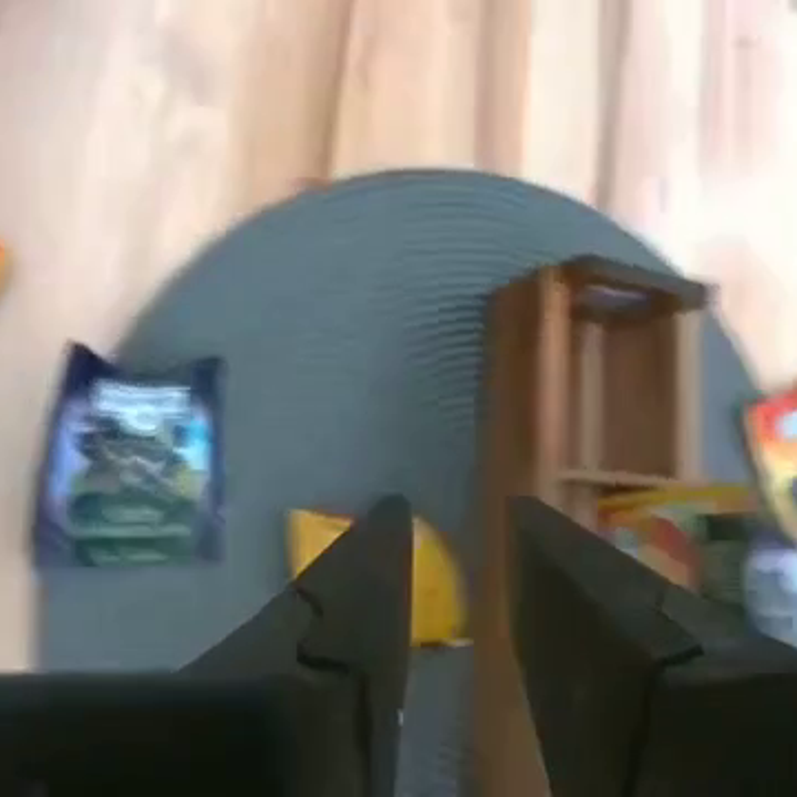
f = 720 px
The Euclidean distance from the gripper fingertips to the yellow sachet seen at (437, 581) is 18 cm.
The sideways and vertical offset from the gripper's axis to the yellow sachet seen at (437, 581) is 1 cm right and 11 cm down.
